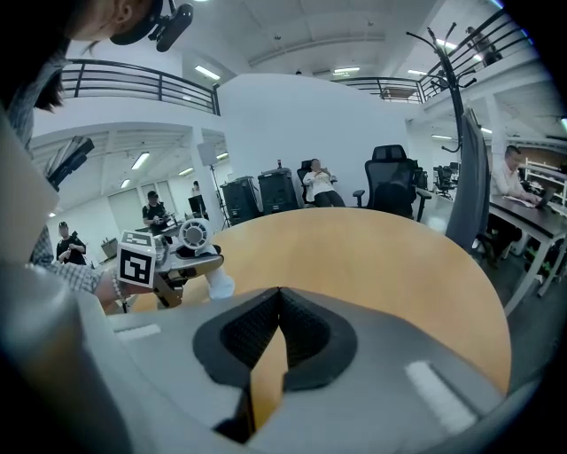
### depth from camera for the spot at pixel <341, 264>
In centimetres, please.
roughly 29.0 centimetres

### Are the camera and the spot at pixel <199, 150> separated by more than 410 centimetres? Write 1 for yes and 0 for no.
0

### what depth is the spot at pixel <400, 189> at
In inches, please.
roughly 41.1 inches

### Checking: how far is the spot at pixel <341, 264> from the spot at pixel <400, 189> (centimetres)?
roughly 134.4 centimetres

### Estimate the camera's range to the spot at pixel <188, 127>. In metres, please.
roughly 1.801 metres

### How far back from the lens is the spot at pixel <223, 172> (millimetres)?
roughly 4489 millimetres

